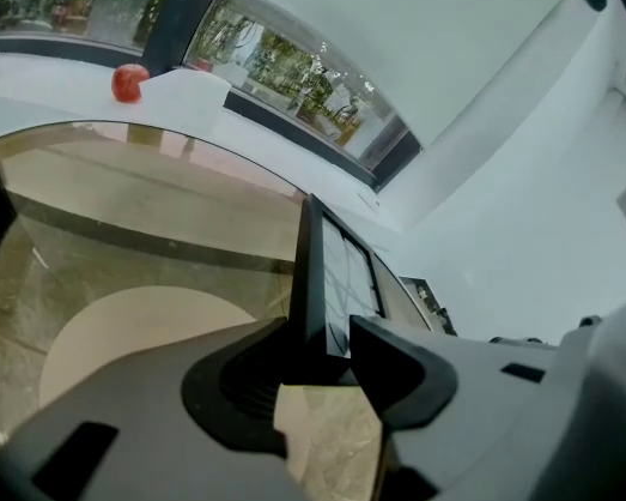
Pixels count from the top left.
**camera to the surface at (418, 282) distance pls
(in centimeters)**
138.5 cm.

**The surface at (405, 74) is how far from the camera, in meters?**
0.333 m.

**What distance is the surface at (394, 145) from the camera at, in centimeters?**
69.9 cm.

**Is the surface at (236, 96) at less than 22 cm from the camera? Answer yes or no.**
No.

